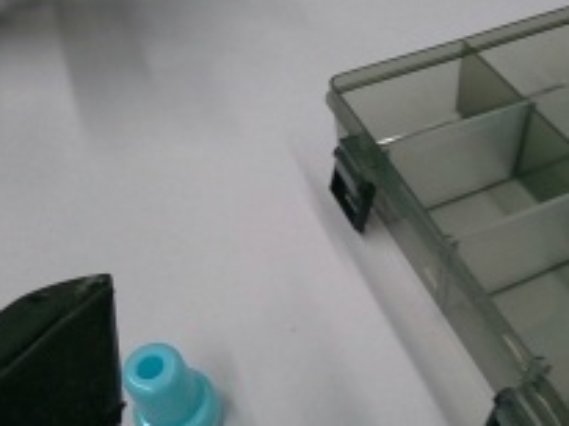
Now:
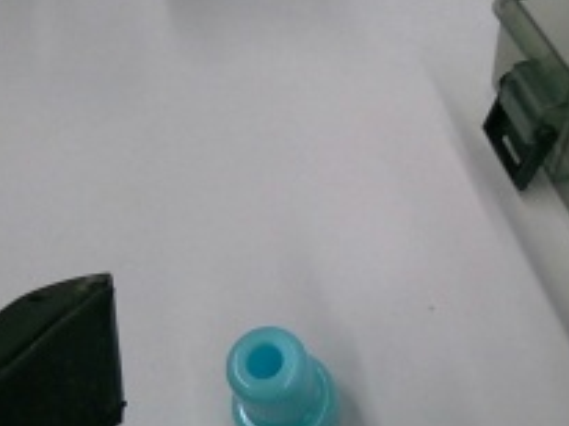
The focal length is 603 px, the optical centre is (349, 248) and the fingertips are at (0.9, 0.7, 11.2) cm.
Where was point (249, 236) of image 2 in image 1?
[149, 287]
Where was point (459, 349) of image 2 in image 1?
[315, 358]
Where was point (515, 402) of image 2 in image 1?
[358, 392]
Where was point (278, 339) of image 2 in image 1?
[161, 351]
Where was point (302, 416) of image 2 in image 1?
[185, 412]
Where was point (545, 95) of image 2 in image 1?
[362, 160]
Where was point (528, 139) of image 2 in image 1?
[355, 193]
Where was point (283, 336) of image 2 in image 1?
[165, 348]
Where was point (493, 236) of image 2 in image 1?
[341, 270]
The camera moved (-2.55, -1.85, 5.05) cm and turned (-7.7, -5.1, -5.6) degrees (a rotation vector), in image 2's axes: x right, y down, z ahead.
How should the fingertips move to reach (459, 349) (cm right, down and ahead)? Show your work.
In image 1: (315, 358)
Lens distortion: small
Without the rotation = (315, 358) rotated by (7.7, 5.1, 5.6) degrees = (362, 275)
Parallax in x = 362 - 459 = -97 px
Pixels from centre = 362 - 349 = 13 px
Depth = (focal length * move right - pixels from centre * move ahead) / parallax = (603 * (-2.55) - 13 * 5.05) / (-97) = (-1537.65 - 65.65) / (-97) = -1603.3 / (-97) = 16.5 cm
Right of the camera = (x - centre x) * depth / focal length = (459 - 349) * 16.5 / 603 = 3.0 cm
Down from the camera = (y - centre y) * depth / focal length = (349 - 248) * 16.5 / 603 = 2.8 cm
From the fingertips = (right, down, depth) - fingertips = (3.0, 2.8, 16.5) - (0.9, 0.7, 11.2) = (2.1, 2.1, 5.3) cm
Between the fingers? no
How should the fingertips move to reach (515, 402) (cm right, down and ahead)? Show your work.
In image 1: (358, 392)
Lens distortion: small
Without the rotation = (358, 392) rotated by (7.7, 5.1, 5.6) degrees = (401, 312)
Parallax in x = 401 - 515 = -114 px
Pixels from centre = 401 - 349 = 52 px
Depth = (focal length * move right - pixels from centre * move ahead) / parallax = (603 * (-2.55) - 52 * 5.05) / (-114) = (-1537.65 - 262.6) / (-114) = -1800.25 / (-114) = 15.8 cm
Right of the camera = (x - centre x) * depth / focal length = (515 - 349) * 15.8 / 603 = 4.3 cm
Down from the camera = (y - centre y) * depth / focal length = (402 - 248) * 15.8 / 603 = 4.0 cm
From the fingertips = (right, down, depth) - fingertips = (4.3, 4.0, 15.8) - (0.9, 0.7, 11.2) = (3.4, 3.3, 4.6) cm
Between the fingers? no
